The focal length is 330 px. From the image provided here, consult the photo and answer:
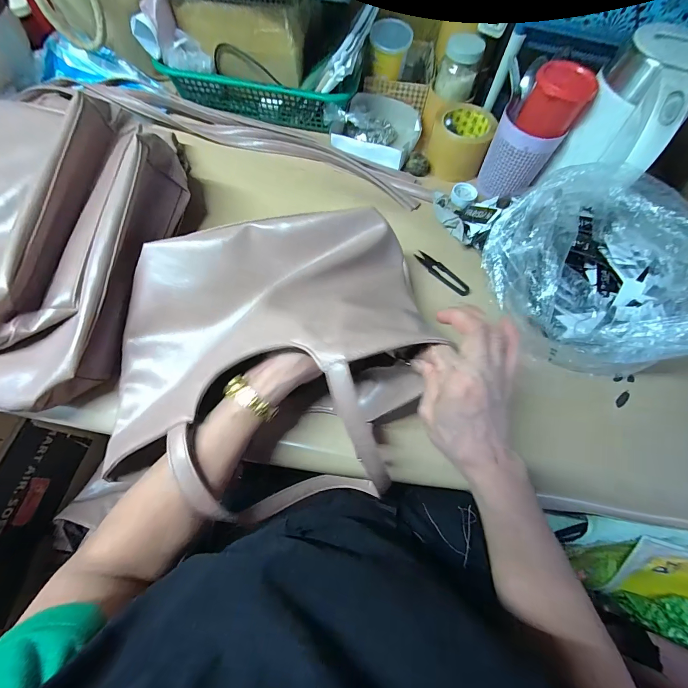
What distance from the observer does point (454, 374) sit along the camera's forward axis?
0.906 feet

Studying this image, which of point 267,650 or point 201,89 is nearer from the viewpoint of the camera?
point 267,650

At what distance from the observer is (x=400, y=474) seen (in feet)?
1.198

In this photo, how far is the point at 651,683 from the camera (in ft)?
1.141

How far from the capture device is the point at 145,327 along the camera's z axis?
404 millimetres

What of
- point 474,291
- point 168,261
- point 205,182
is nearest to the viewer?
point 168,261

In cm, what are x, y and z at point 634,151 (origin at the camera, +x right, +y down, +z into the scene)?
(34.8, -23.1, 40.0)

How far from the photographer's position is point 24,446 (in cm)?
71.7

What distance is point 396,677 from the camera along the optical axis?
0.178 m

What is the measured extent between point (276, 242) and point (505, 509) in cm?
35.3

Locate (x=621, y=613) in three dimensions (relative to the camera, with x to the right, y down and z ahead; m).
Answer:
(0.353, 0.343, 0.424)

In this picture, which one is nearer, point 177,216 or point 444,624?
point 444,624

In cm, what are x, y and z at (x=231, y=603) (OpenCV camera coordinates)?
(-7.0, 16.2, 20.7)

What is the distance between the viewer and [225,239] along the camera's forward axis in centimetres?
40.5

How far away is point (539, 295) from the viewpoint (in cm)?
44.4

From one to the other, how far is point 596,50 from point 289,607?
29.61 inches

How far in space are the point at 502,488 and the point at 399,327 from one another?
6.37 inches

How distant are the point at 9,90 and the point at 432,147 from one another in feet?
2.449

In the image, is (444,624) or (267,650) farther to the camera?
(444,624)

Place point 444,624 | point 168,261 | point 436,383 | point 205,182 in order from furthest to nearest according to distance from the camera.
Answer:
point 205,182
point 168,261
point 436,383
point 444,624

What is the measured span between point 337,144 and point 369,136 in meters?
0.073

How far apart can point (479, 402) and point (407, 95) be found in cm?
62.0

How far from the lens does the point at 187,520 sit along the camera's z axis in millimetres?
293
